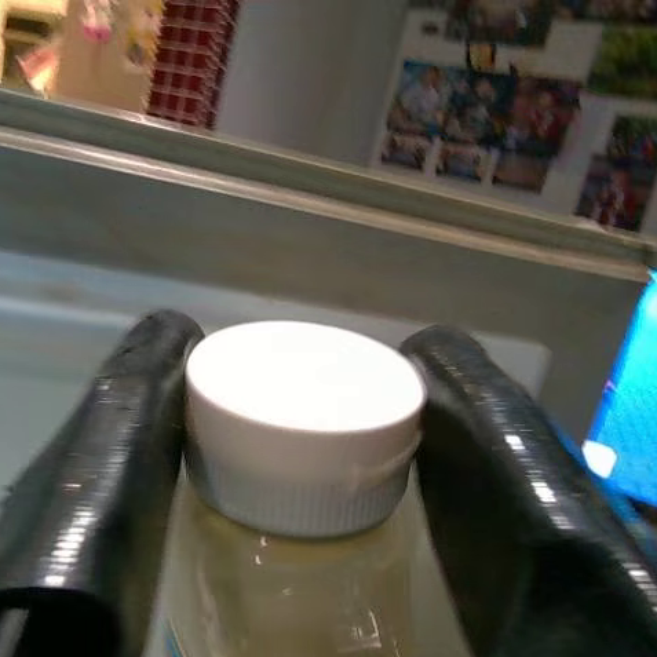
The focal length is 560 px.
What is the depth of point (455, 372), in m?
0.08
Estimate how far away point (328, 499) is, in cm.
7.1
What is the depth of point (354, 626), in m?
0.08
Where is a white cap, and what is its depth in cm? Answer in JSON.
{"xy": [302, 407], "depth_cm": 7.3}
